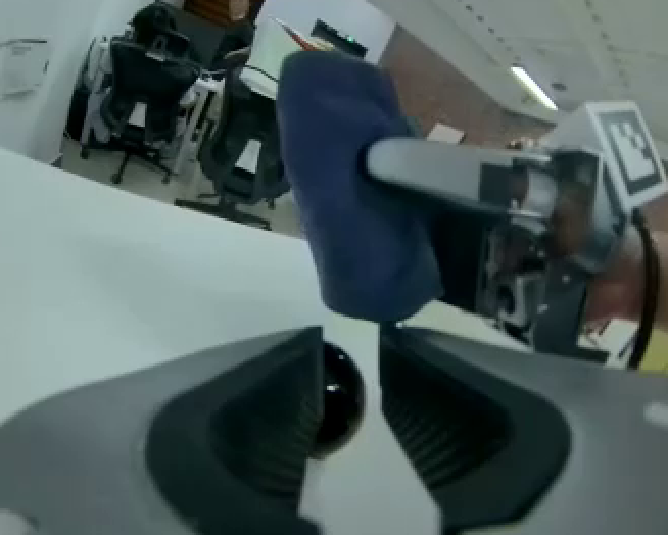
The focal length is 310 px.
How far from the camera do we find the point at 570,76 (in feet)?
9.38

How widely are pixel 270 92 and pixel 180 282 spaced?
1092 millimetres

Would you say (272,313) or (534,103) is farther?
(534,103)

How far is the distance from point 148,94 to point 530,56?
4.38 m

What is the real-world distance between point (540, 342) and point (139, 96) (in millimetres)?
1960

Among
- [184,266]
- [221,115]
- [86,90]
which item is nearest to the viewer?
[184,266]

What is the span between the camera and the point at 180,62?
1.27 meters

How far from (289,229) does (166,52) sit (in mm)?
1401

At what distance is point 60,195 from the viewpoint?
289 mm

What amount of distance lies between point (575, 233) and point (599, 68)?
12.054 ft

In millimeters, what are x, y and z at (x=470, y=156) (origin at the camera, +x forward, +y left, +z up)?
(141, -70, 54)

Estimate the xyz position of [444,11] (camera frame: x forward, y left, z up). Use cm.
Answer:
(265.8, -133.8, 293.4)

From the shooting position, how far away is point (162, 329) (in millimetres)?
250

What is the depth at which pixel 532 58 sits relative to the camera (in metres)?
3.00

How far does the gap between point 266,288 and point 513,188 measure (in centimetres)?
29.0

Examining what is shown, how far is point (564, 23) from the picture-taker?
77.01 inches

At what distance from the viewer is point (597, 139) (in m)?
0.13

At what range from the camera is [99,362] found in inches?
7.68

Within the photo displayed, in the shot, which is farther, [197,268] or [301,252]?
[301,252]

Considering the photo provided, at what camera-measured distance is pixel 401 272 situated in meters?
0.18

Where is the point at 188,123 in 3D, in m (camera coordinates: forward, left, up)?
(1.879, 1.041, 0.964)

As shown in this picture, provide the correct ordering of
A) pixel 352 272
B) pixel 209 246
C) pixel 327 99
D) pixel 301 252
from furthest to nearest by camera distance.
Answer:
1. pixel 301 252
2. pixel 209 246
3. pixel 352 272
4. pixel 327 99

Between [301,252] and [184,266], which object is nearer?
[184,266]
